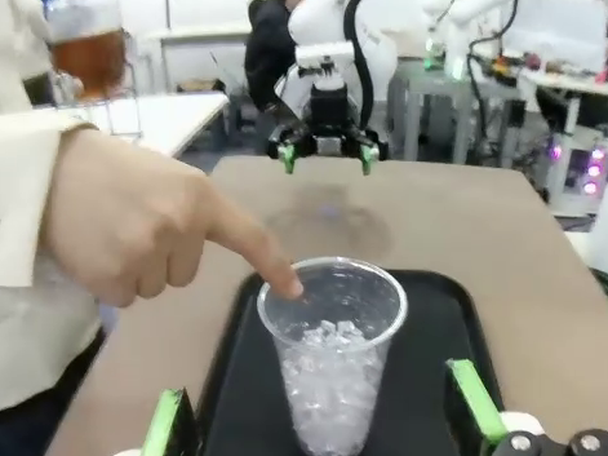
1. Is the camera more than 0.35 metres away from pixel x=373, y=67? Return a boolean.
True
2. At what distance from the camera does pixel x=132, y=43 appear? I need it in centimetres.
319 centimetres.
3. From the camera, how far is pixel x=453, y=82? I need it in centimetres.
221 centimetres.
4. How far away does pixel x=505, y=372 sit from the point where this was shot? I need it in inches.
17 inches.
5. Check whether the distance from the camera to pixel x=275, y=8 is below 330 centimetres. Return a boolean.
True
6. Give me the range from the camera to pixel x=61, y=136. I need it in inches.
8 inches.
